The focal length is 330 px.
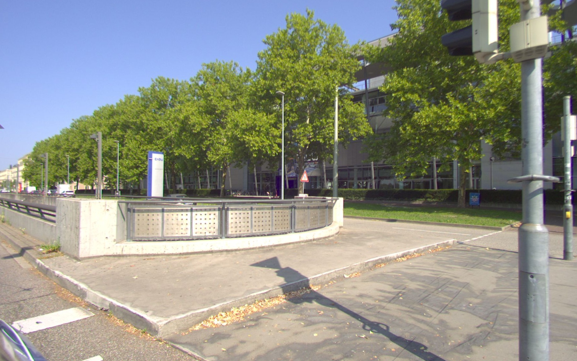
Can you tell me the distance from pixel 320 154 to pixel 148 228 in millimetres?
33792

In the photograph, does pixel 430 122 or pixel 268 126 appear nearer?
pixel 430 122

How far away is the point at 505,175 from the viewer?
3629 cm

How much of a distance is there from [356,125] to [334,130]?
11.6 ft

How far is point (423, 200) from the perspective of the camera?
3102cm

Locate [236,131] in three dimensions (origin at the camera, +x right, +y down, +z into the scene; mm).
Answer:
(-4334, -3951, 27274)

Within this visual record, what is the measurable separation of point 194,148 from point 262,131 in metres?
11.8

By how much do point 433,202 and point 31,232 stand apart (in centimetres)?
2938

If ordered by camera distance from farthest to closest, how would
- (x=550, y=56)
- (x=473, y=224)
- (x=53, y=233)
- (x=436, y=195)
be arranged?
(x=436, y=195) → (x=473, y=224) → (x=53, y=233) → (x=550, y=56)

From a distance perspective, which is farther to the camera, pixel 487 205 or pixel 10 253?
pixel 487 205

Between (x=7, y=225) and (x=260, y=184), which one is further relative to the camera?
(x=260, y=184)

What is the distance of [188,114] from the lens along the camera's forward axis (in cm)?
3485

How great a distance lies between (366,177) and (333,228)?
49.8 metres

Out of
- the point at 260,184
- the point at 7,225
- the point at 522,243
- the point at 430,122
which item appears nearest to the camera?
the point at 522,243

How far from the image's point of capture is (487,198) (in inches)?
1093

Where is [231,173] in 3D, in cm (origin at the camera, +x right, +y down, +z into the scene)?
(-1226, -137, 7082)

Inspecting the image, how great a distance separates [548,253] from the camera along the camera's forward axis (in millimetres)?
8008

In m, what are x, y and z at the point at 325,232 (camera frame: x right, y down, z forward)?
(0.94, 1.29, 8.45)

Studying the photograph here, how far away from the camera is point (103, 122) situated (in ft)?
194

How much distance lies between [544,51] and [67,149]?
9217 centimetres

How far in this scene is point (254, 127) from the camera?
91.5ft

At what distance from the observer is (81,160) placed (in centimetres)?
6986

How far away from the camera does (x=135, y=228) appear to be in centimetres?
619
